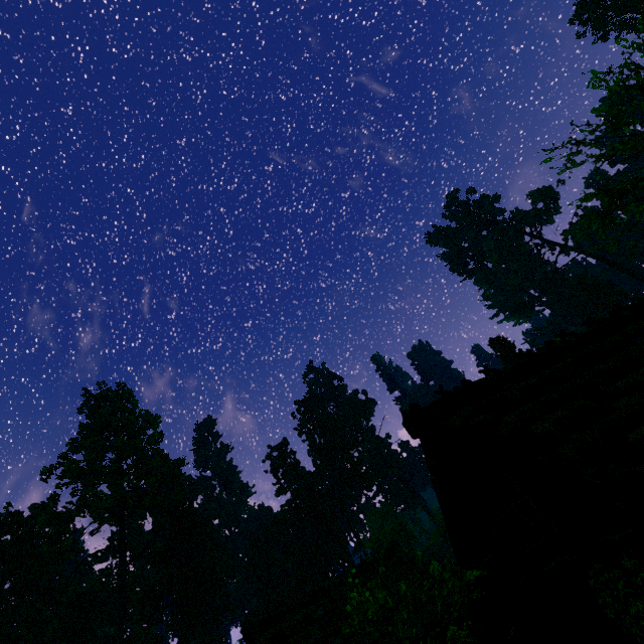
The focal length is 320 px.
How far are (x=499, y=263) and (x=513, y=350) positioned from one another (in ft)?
103

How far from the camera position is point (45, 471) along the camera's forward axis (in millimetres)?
44156

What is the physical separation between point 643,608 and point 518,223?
79736 millimetres

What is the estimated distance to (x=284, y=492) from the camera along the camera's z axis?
65438 mm

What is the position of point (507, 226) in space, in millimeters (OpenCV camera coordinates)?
(41981, -21502, 72812)

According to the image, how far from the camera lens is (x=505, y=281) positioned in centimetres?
7681

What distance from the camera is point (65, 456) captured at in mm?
50969

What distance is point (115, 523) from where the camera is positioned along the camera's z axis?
5016cm

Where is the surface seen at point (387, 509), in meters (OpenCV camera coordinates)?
(11.77, 33.51, 57.50)

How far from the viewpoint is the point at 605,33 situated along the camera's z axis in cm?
5497

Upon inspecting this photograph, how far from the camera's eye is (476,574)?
6992mm

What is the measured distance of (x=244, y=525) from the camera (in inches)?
3041

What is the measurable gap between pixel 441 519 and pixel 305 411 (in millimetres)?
31657

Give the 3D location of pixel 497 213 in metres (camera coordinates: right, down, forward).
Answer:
(43.45, -26.77, 79.69)

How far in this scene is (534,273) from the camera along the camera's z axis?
77.9 metres

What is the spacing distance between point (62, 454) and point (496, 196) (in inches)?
4064
